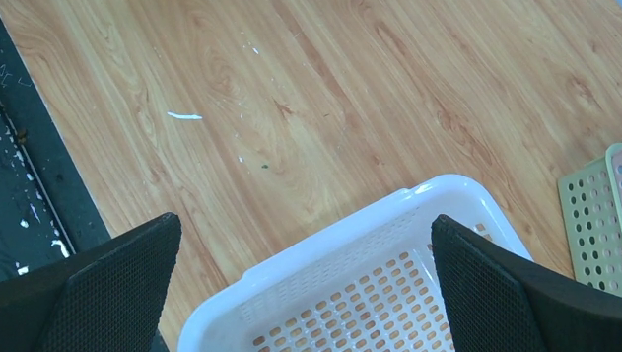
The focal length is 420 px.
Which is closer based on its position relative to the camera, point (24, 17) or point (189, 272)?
point (189, 272)

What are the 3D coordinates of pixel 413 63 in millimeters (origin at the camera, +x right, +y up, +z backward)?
(120, 131, -489)

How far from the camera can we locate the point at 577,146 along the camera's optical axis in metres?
0.493

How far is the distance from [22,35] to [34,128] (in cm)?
10.2

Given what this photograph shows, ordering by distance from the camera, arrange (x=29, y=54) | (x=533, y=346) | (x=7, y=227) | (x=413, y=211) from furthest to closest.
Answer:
(x=29, y=54), (x=7, y=227), (x=413, y=211), (x=533, y=346)

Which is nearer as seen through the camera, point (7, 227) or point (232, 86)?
point (7, 227)

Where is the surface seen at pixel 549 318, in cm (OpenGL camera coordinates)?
(4.1, -2.5, -7.2)

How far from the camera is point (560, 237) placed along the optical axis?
1.499 ft

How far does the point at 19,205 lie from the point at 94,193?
62mm

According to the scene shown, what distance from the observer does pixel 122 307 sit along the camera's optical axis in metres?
0.109

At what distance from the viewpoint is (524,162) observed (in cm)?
47.6

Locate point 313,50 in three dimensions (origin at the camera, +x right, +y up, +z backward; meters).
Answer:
(0.004, 0.141, -0.473)

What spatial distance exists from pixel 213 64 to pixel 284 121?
0.097 m

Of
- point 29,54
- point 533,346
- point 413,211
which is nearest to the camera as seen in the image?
point 533,346

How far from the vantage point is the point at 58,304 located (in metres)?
0.083

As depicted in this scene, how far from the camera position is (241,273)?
39.5 cm

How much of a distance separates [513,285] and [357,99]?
0.393 meters

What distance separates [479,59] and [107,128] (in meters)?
0.423

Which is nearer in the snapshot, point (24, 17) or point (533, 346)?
point (533, 346)

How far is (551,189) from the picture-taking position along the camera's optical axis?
1.548 feet

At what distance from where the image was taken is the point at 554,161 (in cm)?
48.3

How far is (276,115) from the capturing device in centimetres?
44.4
